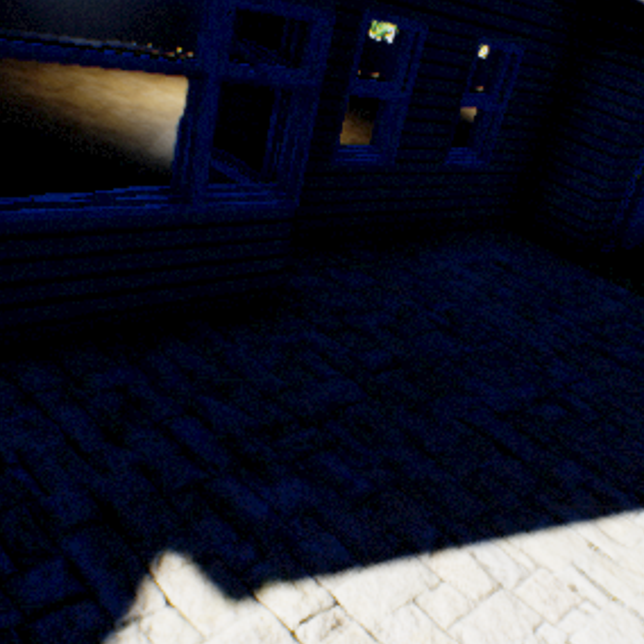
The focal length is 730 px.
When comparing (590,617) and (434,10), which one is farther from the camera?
(434,10)

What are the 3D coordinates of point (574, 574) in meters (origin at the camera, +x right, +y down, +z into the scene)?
(1.62, 1.61, 4.36)

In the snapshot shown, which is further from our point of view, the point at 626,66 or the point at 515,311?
the point at 626,66

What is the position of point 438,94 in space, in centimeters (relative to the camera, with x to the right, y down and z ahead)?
(146, -272, 887)

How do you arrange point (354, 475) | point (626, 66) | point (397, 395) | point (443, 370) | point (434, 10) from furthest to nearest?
point (626, 66) → point (434, 10) → point (443, 370) → point (397, 395) → point (354, 475)

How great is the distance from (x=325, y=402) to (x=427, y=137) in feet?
15.5

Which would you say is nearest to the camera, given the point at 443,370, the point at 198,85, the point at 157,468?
the point at 157,468

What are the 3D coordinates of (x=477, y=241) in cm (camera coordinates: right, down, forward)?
(227, -112, 1029)

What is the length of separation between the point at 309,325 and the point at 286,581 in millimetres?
3162

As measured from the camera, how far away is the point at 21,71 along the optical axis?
42.3 feet

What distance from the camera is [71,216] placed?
5.20m

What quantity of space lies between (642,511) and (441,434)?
1.62m

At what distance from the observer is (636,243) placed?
484 inches

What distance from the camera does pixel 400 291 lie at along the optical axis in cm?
797

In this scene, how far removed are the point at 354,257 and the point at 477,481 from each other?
13.4ft

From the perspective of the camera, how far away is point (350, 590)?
3.92 metres

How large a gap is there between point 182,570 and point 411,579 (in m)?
1.28

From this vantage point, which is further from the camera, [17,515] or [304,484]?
[304,484]

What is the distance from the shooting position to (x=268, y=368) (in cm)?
590

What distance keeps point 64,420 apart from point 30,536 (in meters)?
1.04

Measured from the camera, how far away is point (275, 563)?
4003 mm

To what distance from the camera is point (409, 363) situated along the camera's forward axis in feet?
21.2

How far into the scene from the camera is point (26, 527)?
3926mm
